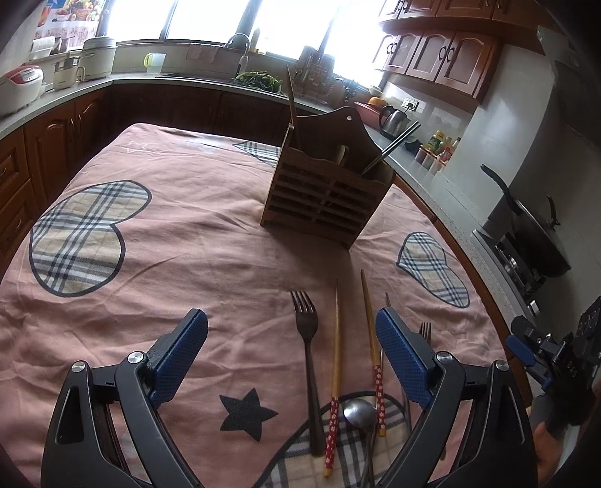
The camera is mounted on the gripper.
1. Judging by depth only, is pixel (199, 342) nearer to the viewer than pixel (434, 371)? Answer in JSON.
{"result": false}
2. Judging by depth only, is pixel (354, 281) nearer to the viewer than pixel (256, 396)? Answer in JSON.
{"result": false}
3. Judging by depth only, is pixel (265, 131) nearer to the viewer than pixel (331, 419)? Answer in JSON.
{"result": false}
